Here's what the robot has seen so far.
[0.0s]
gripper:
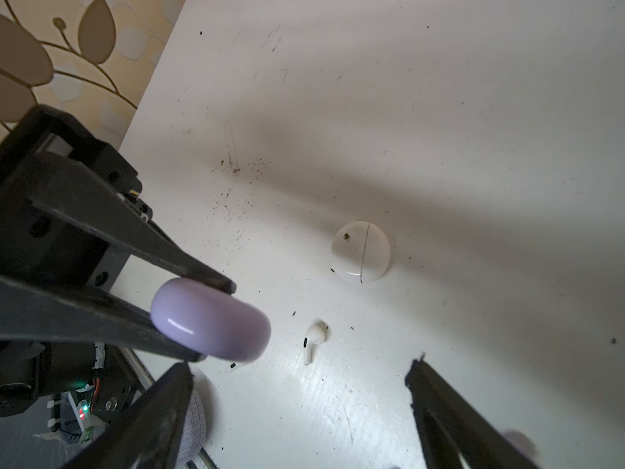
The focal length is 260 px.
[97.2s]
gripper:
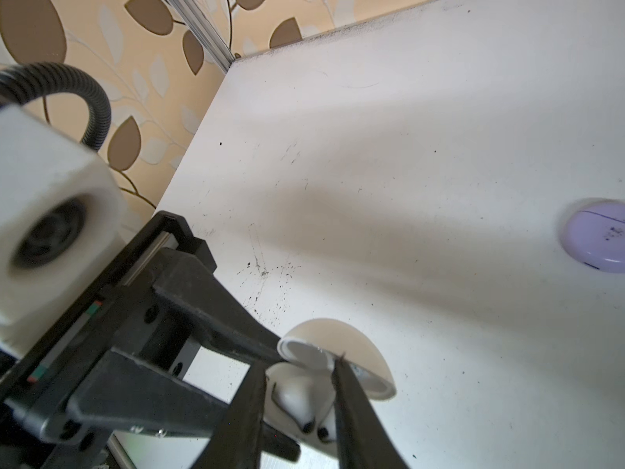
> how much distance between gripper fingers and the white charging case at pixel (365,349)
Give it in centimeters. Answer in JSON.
{"estimate_cm": 2.8}
